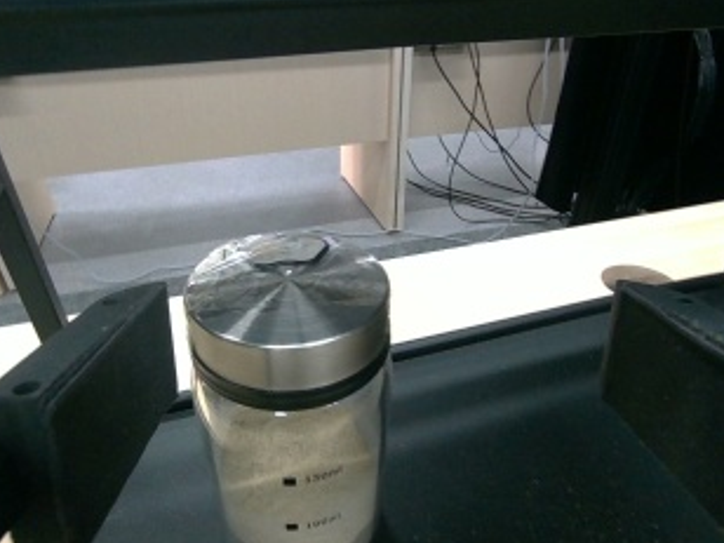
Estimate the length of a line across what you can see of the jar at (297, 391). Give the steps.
Physical size ≈ 5.2 cm
Edges: (193, 391), (386, 391)
Size in the image = 386 − 193 = 193 px
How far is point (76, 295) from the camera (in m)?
1.46
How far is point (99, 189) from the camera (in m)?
2.08
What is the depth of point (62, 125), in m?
1.30
